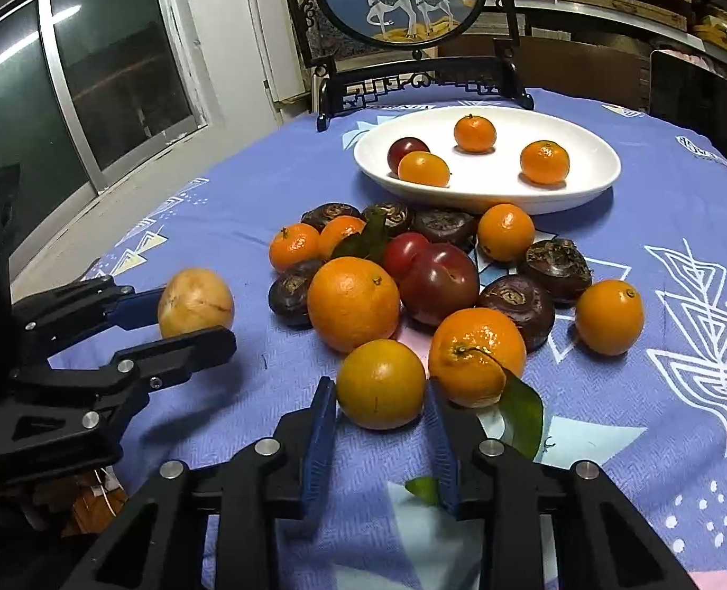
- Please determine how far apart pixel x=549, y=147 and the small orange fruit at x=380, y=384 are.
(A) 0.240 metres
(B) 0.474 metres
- A
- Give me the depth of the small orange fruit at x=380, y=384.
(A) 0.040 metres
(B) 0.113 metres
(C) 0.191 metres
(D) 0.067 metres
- B
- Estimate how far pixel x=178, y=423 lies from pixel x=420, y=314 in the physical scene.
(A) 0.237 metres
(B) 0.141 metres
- B
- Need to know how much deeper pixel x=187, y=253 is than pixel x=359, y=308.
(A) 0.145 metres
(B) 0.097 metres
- A
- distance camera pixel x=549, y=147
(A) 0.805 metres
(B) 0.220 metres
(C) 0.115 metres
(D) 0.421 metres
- B
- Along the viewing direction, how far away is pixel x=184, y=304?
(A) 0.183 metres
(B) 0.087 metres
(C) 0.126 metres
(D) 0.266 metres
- C
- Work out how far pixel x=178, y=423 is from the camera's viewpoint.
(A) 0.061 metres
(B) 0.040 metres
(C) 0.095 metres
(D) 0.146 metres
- D
